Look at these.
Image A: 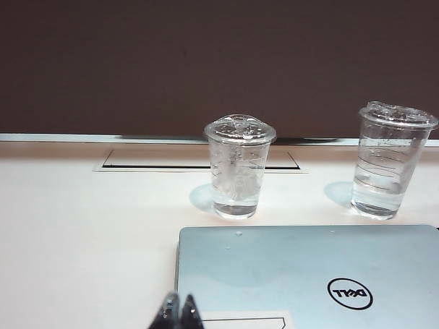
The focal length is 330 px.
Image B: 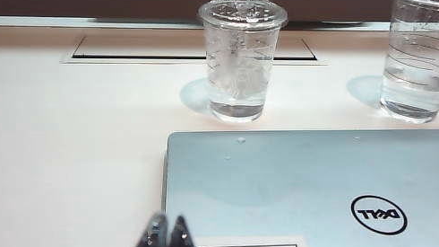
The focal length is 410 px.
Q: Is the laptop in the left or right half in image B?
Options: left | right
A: right
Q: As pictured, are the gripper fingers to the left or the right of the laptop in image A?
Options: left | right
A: left
